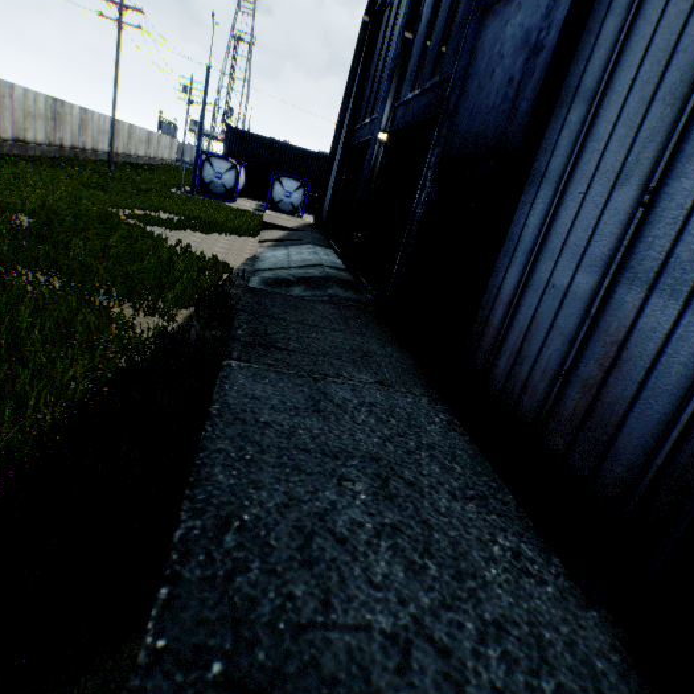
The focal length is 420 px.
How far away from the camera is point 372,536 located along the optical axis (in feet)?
10.6

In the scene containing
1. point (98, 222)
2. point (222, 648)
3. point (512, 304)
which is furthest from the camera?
point (98, 222)

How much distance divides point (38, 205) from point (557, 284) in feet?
49.4

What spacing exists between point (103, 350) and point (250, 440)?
3.15 metres

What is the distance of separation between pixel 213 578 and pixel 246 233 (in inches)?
730

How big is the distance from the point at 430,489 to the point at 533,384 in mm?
1817

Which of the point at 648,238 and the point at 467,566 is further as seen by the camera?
the point at 648,238

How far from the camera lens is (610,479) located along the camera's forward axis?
11.9 feet

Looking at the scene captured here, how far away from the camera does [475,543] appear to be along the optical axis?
3.44 metres

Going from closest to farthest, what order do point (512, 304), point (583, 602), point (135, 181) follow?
point (583, 602), point (512, 304), point (135, 181)

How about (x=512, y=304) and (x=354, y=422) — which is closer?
(x=354, y=422)

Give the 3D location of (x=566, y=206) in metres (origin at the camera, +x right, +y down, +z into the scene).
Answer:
(2.50, -1.60, 4.79)

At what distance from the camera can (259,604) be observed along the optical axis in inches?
98.3

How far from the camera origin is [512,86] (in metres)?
6.45

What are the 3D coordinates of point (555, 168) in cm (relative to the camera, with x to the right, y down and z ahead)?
(254, -216, 509)

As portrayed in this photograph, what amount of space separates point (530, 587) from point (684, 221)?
3.14 metres

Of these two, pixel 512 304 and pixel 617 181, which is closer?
pixel 617 181

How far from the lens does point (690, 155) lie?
11.3ft

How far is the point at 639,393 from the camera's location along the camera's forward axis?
11.5ft

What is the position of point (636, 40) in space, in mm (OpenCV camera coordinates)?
(2922, -3094, 4227)

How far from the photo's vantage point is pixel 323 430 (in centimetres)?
446

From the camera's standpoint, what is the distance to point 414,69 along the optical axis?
450 inches

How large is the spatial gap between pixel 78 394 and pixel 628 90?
21.2 ft
